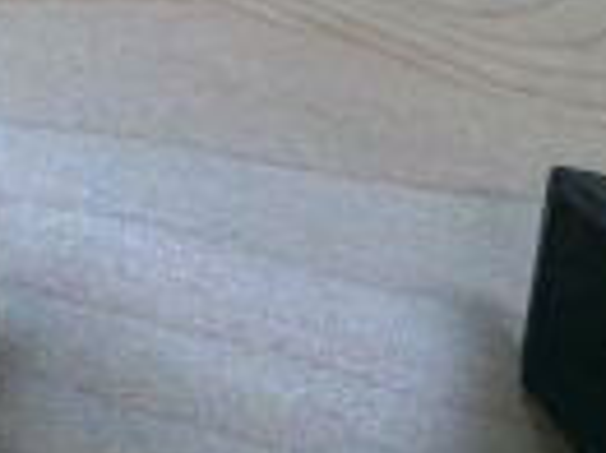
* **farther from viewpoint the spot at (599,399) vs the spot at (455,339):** the spot at (455,339)
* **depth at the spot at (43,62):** 12 cm
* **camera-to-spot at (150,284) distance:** 11 cm
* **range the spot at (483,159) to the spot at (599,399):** 4 cm
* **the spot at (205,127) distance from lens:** 12 cm
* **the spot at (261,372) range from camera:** 11 cm
